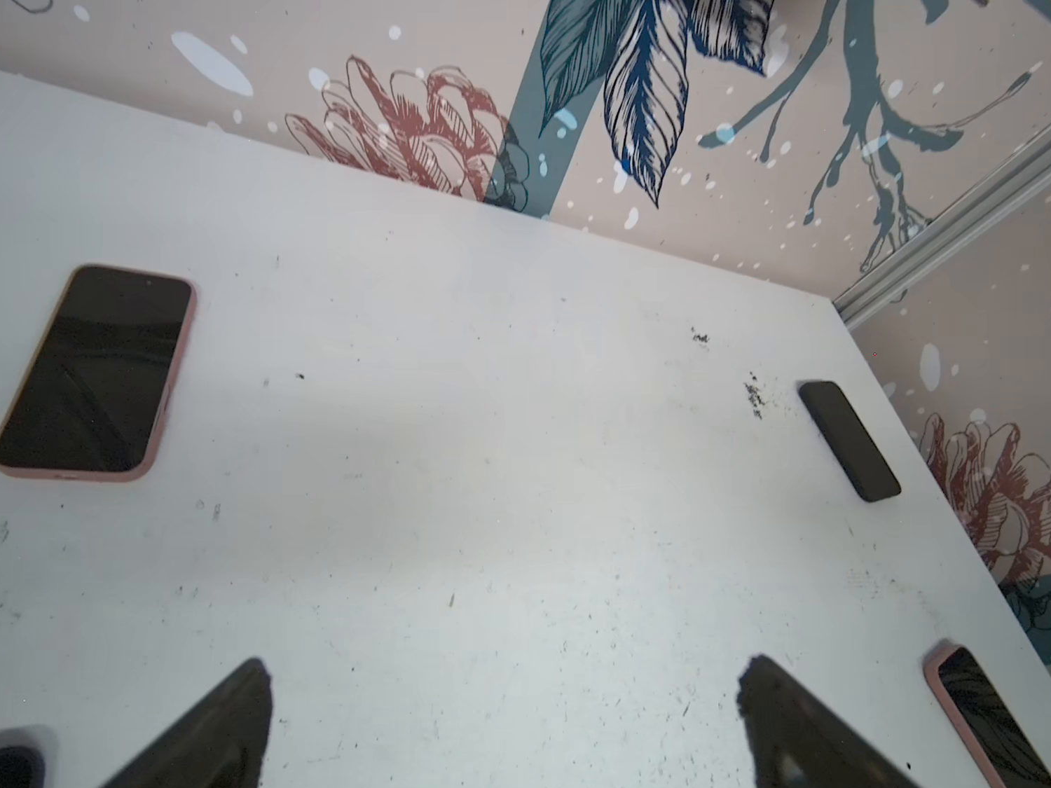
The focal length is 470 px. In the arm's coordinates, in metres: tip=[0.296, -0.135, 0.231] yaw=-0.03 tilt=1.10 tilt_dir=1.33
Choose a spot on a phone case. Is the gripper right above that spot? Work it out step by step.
Phone case: at (158, 427)
Spot straight below the gripper: (351, 731)
Offset right in the picture ~ -0.145 m
Offset up in the picture ~ 0.153 m
Picture right, in the arm's axes = (cos(yaw), sin(yaw)) = (cos(-0.03), sin(-0.03)) = (1.000, -0.030)
Picture up, in the arm's axes = (-sin(yaw), cos(yaw)) = (0.030, 1.000)
Move = offset right * picture right + offset up * picture up = -0.145 * (1.000, -0.030) + 0.153 * (0.030, 1.000) = (-0.140, 0.157) m
Goal = tip + move = (0.296, -0.135) + (-0.140, 0.157) = (0.156, 0.022) m
Distance to move = sqrt((-0.140)**2 + 0.157**2) = 0.210 m
Lined up (within 0.02 m)? 0.210 >= 0.02, so no
